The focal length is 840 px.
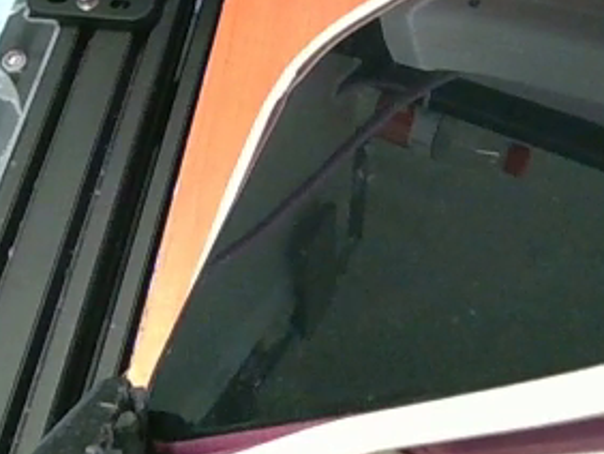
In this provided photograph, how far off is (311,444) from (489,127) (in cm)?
3.4

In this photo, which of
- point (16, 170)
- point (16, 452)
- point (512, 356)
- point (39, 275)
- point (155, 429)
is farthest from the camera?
point (16, 170)

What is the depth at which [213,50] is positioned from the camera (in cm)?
42.2

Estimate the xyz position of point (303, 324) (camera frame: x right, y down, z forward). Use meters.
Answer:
(0.000, 0.009, 0.083)

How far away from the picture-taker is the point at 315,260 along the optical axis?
0.088 metres

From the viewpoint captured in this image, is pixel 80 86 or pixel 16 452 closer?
pixel 16 452

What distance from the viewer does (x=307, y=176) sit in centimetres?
10.1

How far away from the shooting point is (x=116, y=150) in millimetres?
393

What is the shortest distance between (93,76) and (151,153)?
0.054 m

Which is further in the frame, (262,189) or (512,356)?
(262,189)

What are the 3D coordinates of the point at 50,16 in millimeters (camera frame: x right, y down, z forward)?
(-133, -111, 427)

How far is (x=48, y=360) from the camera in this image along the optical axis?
1.152 ft

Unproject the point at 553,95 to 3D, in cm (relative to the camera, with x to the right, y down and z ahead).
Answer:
(2.4, -1.2, 7.9)

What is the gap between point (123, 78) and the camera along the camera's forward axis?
0.416 m

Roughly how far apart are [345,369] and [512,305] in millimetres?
16

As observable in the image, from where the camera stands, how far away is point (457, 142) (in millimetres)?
84

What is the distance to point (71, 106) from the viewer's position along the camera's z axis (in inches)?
16.01

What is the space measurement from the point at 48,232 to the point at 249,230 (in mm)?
295

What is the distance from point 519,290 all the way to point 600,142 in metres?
0.015

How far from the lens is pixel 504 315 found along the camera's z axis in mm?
66

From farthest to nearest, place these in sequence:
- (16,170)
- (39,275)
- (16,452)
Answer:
1. (16,170)
2. (39,275)
3. (16,452)

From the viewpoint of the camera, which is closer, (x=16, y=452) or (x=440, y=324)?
(x=440, y=324)

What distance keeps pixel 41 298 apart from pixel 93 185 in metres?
0.061
